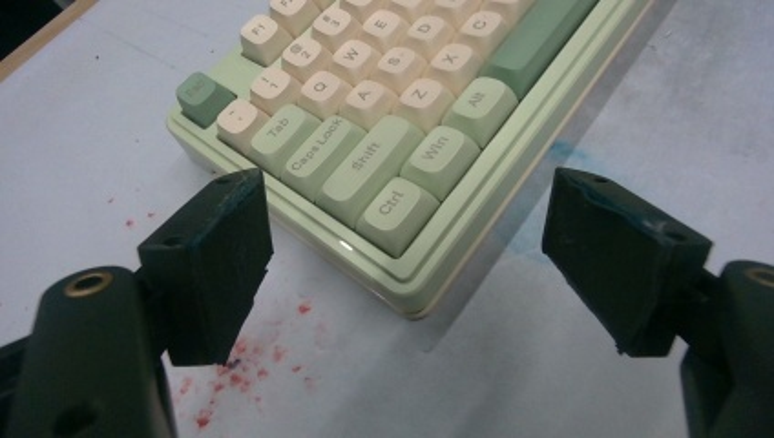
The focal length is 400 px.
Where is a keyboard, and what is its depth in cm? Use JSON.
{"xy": [393, 103], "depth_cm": 14.5}
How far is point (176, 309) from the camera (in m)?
0.07
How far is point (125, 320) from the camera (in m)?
0.06
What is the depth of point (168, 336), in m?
0.08
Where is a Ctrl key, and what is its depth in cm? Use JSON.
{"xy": [402, 208], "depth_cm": 12.0}
